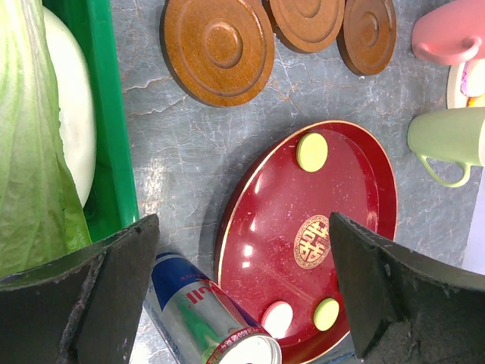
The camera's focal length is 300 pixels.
fingertips → the green mug at (447, 136) ... 16 inches
fingertips → the drink can at (204, 327) ... 3 inches
